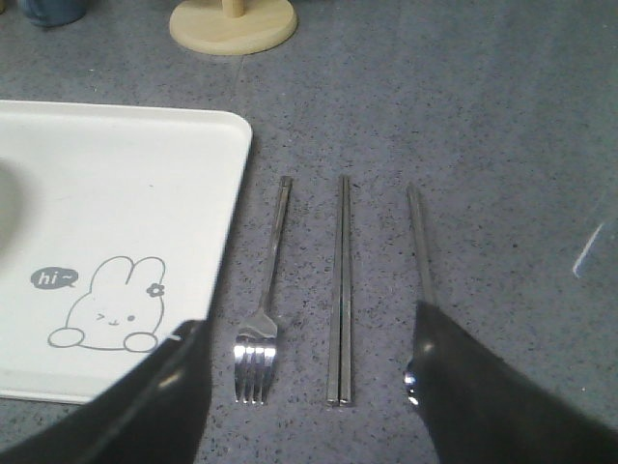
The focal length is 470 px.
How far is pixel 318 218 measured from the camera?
365 mm

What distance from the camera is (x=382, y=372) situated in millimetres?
284

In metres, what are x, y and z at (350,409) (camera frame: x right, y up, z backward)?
(0.025, -0.106, -0.270)

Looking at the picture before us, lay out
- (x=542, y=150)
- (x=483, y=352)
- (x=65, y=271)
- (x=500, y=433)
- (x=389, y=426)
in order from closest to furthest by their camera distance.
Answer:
(x=500, y=433), (x=483, y=352), (x=389, y=426), (x=65, y=271), (x=542, y=150)

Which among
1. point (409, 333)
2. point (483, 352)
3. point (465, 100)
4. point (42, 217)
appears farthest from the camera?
point (465, 100)

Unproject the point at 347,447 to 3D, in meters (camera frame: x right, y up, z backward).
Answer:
(0.022, -0.121, -0.257)

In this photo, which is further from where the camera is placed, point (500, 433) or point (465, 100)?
point (465, 100)

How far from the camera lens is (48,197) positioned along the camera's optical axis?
0.376m

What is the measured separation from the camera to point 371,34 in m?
0.556

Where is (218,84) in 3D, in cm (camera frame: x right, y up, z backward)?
(-8.9, 13.9, -48.9)

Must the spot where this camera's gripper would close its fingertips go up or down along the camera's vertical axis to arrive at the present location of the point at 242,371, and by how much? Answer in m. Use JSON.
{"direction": "down", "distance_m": 0.058}

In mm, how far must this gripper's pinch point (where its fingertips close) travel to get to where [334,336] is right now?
186

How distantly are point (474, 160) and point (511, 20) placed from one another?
0.893ft

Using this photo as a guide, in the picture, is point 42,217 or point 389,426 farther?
point 42,217

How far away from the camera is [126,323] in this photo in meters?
0.305

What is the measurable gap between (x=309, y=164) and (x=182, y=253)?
133 millimetres

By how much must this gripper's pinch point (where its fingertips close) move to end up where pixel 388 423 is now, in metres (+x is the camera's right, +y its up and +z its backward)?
(0.043, -0.080, -0.148)

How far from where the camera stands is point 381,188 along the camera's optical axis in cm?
38.7

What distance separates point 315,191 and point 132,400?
31.3cm

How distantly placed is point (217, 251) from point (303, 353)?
0.097 metres

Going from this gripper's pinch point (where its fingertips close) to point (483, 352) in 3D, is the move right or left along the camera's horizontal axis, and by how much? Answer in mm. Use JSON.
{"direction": "right", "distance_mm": 31}

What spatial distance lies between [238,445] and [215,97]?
33.0 cm

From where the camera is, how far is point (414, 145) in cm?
42.3

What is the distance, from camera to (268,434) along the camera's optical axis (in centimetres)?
26.1

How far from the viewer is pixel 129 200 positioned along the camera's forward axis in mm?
376

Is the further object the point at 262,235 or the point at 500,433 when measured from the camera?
the point at 262,235

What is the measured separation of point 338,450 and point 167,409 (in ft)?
0.648
